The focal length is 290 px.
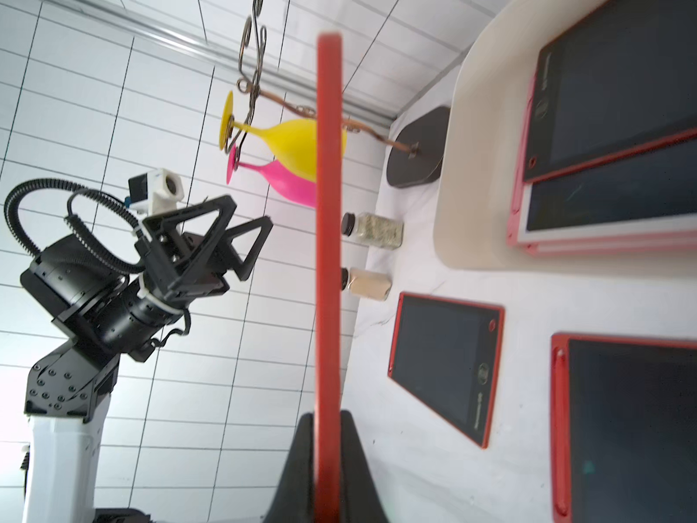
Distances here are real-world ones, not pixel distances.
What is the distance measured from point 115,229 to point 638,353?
783 mm

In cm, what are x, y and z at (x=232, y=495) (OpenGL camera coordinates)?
(-27.5, -51.4, -67.0)

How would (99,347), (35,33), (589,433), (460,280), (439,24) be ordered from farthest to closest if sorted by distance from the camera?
(35,33), (439,24), (460,280), (99,347), (589,433)

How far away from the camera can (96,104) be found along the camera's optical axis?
55.5cm

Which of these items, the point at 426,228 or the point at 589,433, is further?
the point at 426,228

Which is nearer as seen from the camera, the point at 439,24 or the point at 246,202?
the point at 439,24

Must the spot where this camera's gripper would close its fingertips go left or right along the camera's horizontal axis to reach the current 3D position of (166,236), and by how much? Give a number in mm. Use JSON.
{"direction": "left", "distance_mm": 163}

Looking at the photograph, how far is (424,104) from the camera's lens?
61.5cm

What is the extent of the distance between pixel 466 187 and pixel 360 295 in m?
0.280

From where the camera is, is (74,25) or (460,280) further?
(74,25)

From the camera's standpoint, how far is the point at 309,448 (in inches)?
2.69

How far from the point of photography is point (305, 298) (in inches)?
28.57

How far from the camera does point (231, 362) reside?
0.666m

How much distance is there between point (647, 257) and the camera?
22.9cm

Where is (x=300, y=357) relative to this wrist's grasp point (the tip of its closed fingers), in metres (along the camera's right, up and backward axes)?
(-0.115, -0.172, -0.629)

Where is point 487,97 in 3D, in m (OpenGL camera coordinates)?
(0.172, 0.192, -0.381)

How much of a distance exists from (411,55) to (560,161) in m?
0.376

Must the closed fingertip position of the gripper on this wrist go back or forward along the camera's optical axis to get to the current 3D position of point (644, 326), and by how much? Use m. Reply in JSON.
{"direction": "forward", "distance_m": 0.133}

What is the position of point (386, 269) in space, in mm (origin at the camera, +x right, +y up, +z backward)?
(78, -15, -635)

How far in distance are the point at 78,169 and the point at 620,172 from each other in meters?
0.819

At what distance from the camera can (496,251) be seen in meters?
0.356

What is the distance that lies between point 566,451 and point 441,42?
1.798 ft

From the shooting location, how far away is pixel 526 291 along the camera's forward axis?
32.2cm

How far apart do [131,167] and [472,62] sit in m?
0.640

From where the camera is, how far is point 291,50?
581 mm

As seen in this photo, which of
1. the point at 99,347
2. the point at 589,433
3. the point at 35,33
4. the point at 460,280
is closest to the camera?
the point at 589,433

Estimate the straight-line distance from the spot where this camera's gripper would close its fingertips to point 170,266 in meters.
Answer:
0.221
